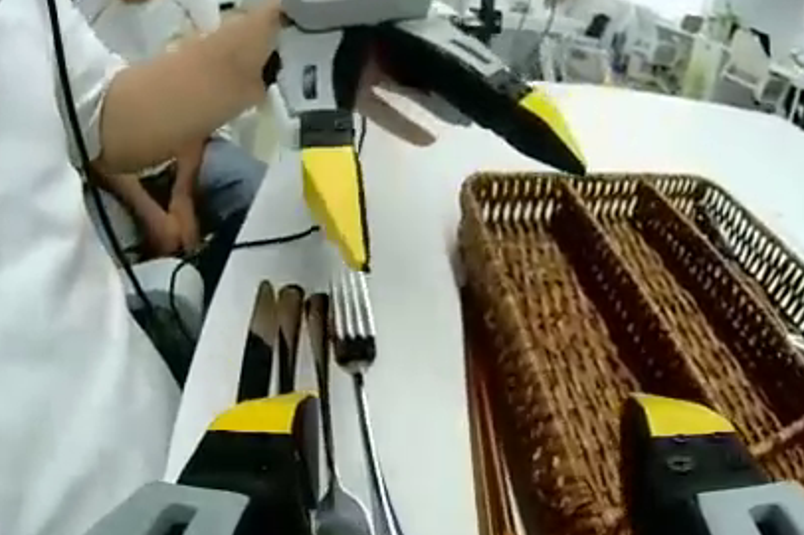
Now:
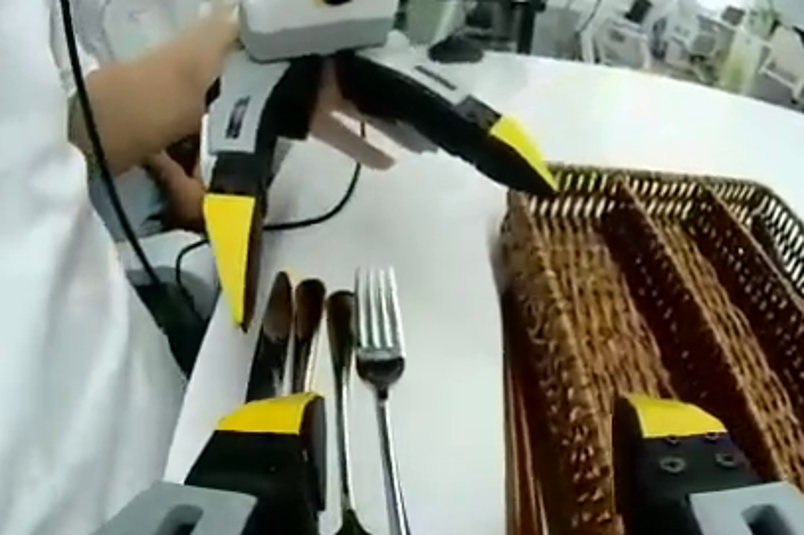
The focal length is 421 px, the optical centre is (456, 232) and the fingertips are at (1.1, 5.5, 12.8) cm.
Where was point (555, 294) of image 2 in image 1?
[502, 279]
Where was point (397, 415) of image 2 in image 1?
[372, 395]
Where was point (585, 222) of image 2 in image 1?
[535, 224]
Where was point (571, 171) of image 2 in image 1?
[517, 178]
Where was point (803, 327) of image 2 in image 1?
[744, 298]
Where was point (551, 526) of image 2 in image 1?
[514, 481]
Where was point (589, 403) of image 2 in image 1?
[534, 365]
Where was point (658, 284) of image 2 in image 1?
[602, 270]
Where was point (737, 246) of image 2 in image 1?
[680, 234]
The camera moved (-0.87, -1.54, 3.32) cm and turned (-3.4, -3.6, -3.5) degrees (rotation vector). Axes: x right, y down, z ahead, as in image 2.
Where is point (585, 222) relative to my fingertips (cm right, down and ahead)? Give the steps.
Same point in image 1: (535, 224)
Lens distortion: too large to triangulate
Depth by eye ≈ 30.7 cm
Right of the camera ≈ 9.7 cm
Down from the camera ≈ -0.7 cm
Offset = (right, down, depth) − fingertips = (9.7, -0.7, 30.7) − (1.1, 5.5, 12.8) = (8.6, -6.2, 17.9) cm
Would the fingertips close on that exact spot? no
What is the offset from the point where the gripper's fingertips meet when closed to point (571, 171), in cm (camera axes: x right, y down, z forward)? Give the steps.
Same point in image 1: (517, 178)
Lens distortion: too large to triangulate
Depth by eye ≈ 28.3 cm
Right of the camera ≈ 8.0 cm
Down from the camera ≈ -4.3 cm
Offset = (right, down, depth) − fingertips = (8.0, -4.3, 28.3) − (1.1, 5.5, 12.8) = (6.9, -9.8, 15.5) cm
Would the fingertips close on that exact spot? no
